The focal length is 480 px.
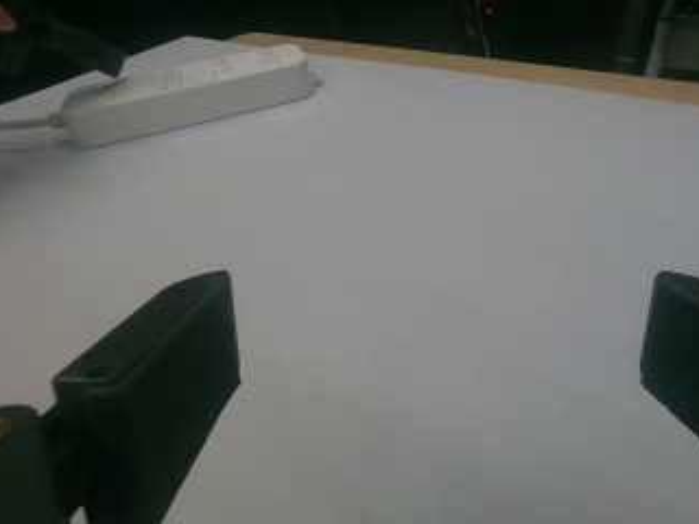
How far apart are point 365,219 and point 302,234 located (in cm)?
3.7

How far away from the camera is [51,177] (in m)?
0.37

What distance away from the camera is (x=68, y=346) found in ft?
0.75

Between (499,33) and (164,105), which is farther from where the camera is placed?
(499,33)

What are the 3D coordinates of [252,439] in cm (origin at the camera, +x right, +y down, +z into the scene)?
(-3.6, 6.6, 17.8)

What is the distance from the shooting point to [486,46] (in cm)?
176.6

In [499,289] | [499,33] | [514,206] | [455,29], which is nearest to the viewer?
[499,289]

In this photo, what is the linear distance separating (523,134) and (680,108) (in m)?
0.12

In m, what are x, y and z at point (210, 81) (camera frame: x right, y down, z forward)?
(-0.113, -0.148, 0.397)

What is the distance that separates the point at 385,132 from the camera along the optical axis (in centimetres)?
35.4

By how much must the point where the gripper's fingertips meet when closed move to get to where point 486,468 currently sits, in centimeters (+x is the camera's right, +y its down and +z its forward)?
(2.9, 6.1, 4.6)

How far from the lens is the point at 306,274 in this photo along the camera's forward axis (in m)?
0.25

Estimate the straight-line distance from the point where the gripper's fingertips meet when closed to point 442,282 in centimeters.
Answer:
12.0

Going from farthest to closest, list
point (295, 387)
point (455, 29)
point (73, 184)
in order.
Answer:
1. point (455, 29)
2. point (73, 184)
3. point (295, 387)

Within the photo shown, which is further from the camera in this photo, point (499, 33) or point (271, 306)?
point (499, 33)

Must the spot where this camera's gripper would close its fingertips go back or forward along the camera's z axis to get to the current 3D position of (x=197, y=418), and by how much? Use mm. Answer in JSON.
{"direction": "back", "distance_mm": 33}

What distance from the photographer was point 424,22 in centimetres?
154.8

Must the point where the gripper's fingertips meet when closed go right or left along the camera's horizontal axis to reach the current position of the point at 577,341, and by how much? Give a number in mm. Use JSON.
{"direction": "right", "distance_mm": 77}

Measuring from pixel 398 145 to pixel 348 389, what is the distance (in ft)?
0.66

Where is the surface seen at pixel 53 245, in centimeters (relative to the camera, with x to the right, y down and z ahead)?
(-17.7, -1.0, 29.6)

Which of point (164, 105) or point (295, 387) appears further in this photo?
point (164, 105)

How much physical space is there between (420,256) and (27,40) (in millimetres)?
327

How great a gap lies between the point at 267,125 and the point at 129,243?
0.16 m

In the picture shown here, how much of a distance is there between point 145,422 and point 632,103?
1.260ft

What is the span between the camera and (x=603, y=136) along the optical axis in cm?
30.6

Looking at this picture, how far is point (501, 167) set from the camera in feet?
0.97

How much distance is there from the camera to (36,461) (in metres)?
0.05
